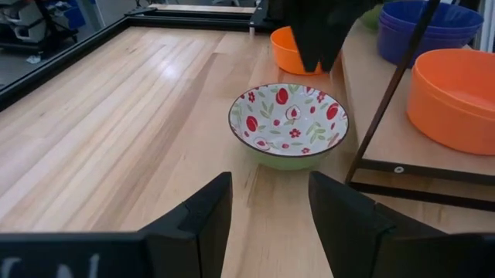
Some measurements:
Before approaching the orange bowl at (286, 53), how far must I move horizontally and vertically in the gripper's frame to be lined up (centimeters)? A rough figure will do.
right by 5 / up by 5
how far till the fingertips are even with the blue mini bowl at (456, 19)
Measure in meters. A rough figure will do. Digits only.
0.28
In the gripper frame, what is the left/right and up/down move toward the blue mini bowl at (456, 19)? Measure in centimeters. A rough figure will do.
right by 27 / up by 10
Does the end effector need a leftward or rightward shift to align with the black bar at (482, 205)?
right
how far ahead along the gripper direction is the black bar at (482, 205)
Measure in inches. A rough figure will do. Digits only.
4
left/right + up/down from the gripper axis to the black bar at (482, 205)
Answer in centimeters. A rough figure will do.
right by 21 / down by 8
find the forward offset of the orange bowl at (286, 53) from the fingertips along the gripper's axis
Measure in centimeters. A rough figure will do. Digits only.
33
